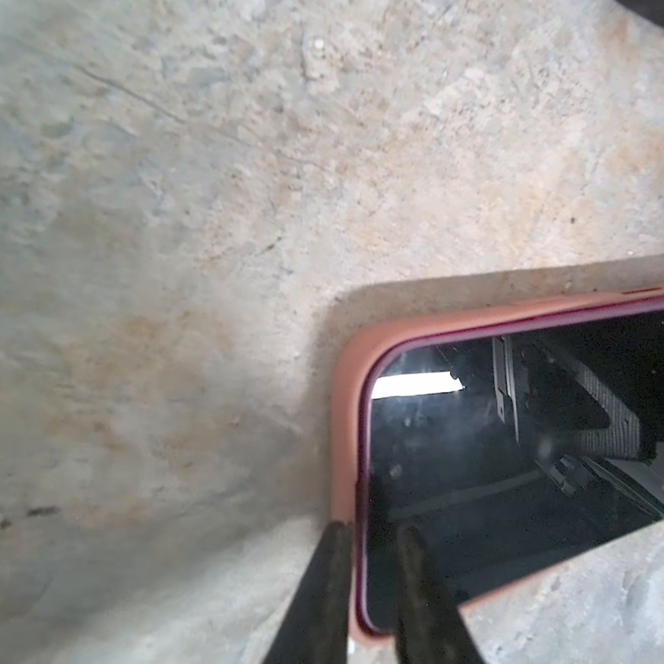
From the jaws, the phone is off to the right as seen in the photo.
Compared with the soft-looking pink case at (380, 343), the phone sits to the right in the photo.
